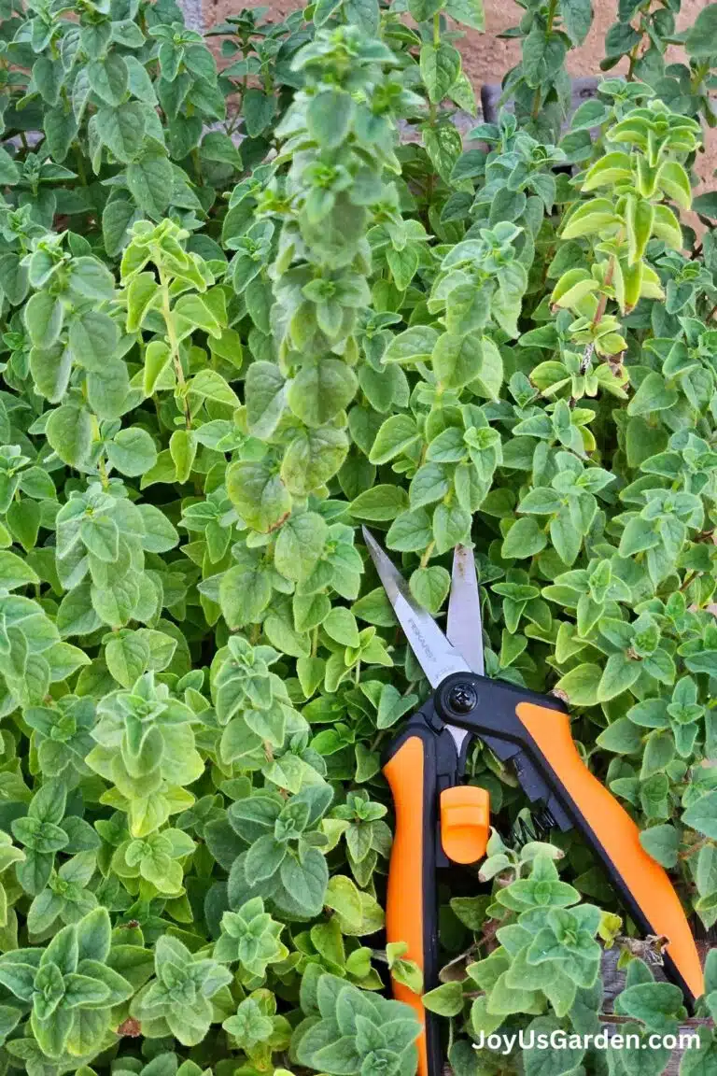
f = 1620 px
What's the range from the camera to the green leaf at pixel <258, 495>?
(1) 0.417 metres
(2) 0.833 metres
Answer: 1
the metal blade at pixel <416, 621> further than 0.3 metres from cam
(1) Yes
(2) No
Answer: 1
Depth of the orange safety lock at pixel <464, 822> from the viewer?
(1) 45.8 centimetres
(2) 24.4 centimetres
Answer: 1
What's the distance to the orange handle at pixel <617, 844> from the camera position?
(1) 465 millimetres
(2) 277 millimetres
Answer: 1
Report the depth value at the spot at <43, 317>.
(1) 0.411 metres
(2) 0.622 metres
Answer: 1
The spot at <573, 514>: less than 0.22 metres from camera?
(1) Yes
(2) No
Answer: 2
